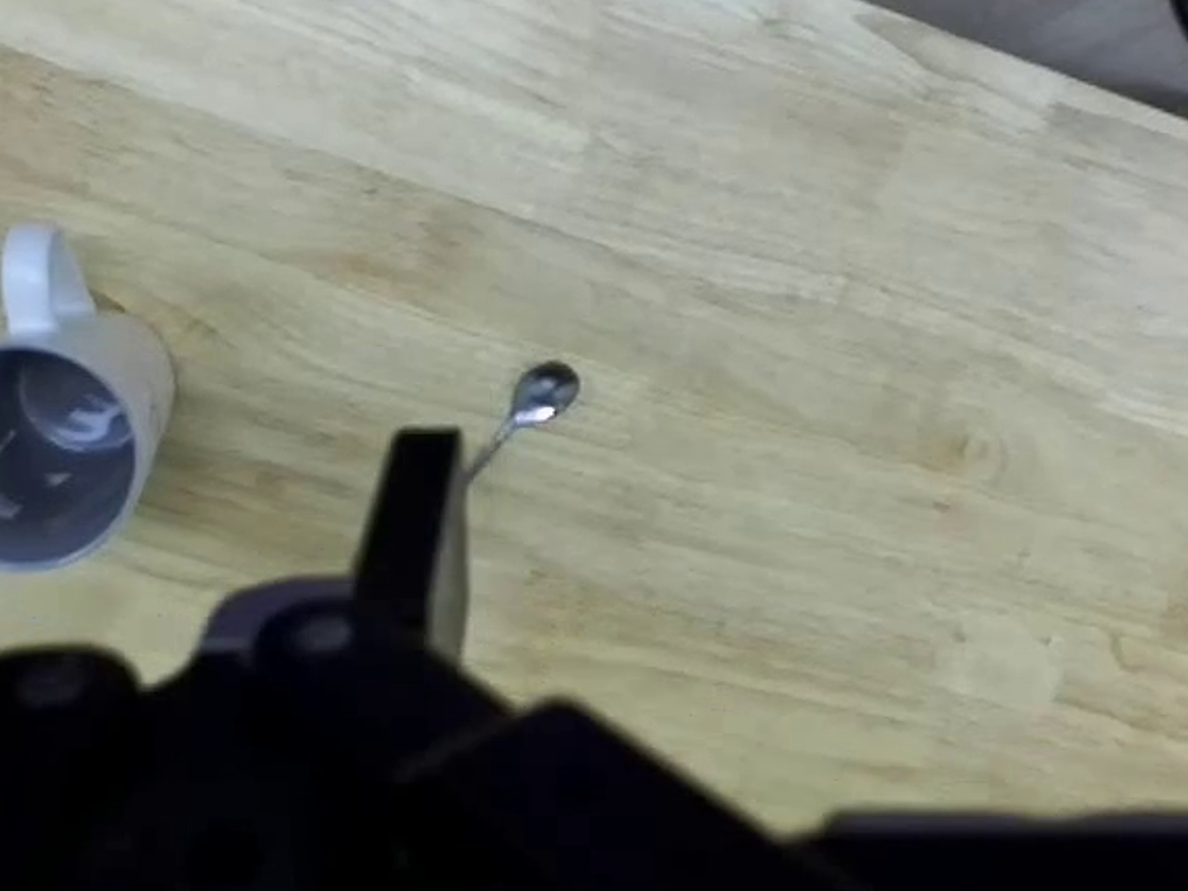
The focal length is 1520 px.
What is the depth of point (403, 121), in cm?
65.3
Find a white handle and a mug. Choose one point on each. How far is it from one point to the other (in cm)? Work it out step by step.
White handle: pixel (40, 273), depth ≈ 54.8 cm
Mug: pixel (32, 428), depth ≈ 64.8 cm
Offset in the image plane ≈ 7.5 cm
Depth offset = 64.8 − 54.8 = 10.0 cm
Total distance = √(offset in the image plane² + depth offset²) = √(7.5² + 10.0²) = 12.5 cm
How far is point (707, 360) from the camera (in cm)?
68.6
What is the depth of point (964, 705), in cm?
73.0
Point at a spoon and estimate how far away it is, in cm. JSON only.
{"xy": [549, 387], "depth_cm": 67.4}
